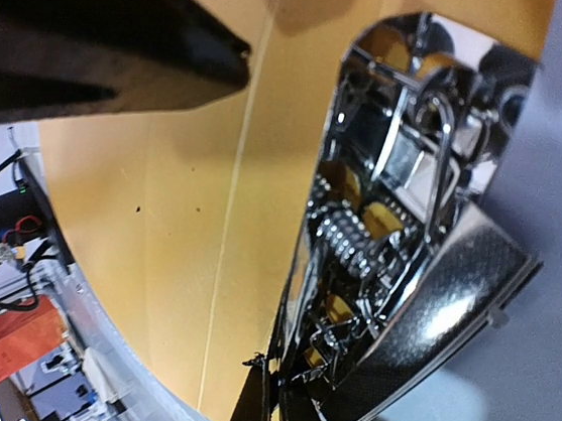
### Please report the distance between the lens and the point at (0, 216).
about 27.8 cm

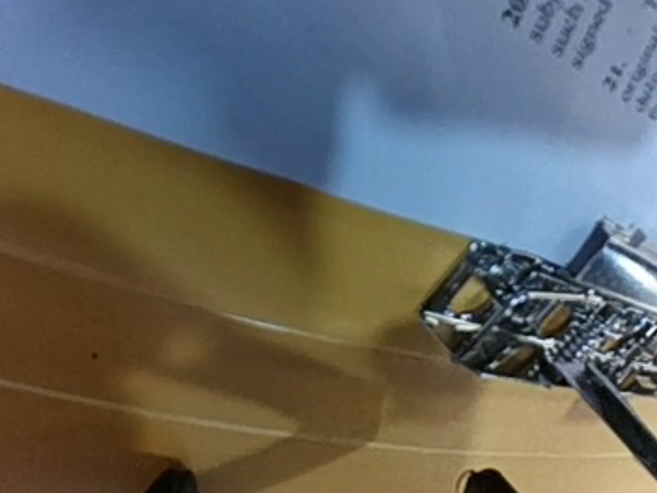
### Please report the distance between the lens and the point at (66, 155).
about 5.9 cm

